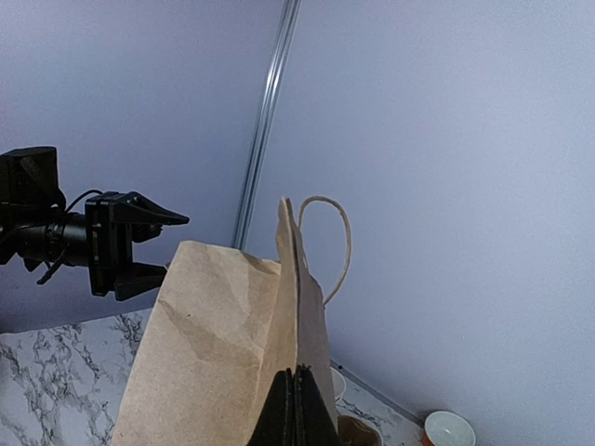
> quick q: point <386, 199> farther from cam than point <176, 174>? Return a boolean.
False
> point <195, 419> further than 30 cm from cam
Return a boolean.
False
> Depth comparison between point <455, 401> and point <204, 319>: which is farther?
Point <455, 401>, it's more distant.
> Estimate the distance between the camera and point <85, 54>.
Depth: 48.4 cm.
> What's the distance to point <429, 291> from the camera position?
Depth: 58.4 cm.
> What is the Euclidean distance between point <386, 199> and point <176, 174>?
Approximately 49.5 cm.
